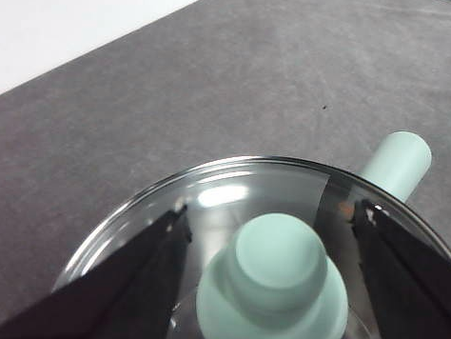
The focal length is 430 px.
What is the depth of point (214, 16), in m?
0.63
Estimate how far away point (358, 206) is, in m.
0.12
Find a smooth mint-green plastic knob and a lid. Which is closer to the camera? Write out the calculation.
Smooth mint-green plastic knob: pixel (271, 285), depth ~ 12.4 cm
Lid: pixel (225, 192), depth ~ 21.0 cm
Comparison: 12.4 < 21.0
Closer: smooth mint-green plastic knob
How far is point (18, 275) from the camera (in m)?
0.32
